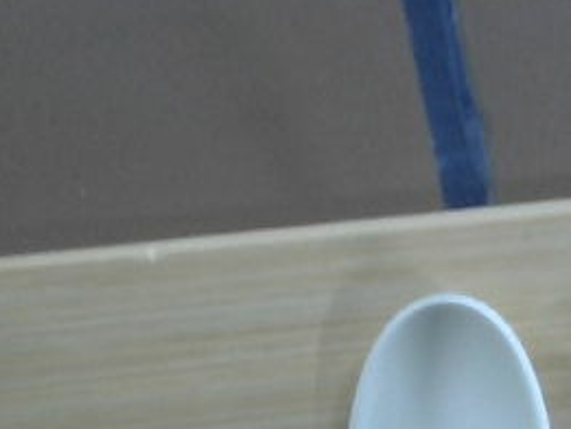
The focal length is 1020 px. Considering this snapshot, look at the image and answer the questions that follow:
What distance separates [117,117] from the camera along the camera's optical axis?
193mm

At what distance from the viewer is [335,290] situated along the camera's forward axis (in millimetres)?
175

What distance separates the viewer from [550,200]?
184mm

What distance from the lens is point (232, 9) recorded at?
7.52 inches

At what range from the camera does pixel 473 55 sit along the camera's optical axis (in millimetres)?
186

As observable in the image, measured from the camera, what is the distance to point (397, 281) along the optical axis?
0.570ft

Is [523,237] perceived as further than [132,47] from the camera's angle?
No

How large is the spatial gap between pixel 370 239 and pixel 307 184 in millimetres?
20

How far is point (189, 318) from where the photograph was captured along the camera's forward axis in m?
0.177

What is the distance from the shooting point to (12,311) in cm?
18.1

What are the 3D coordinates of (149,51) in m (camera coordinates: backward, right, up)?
(-0.193, -0.024, 0.030)

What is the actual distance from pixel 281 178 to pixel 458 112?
0.114 feet

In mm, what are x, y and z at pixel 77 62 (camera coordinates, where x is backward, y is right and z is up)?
(-194, -37, 28)

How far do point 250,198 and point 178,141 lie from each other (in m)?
0.017

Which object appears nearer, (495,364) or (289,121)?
(495,364)

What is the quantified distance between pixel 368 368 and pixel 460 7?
7.0 cm

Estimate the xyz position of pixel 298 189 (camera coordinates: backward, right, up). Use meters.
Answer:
(-0.189, 0.003, 0.005)

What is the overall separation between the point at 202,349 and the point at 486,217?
0.053 metres

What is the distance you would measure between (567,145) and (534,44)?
0.020 metres

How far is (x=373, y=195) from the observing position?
188mm
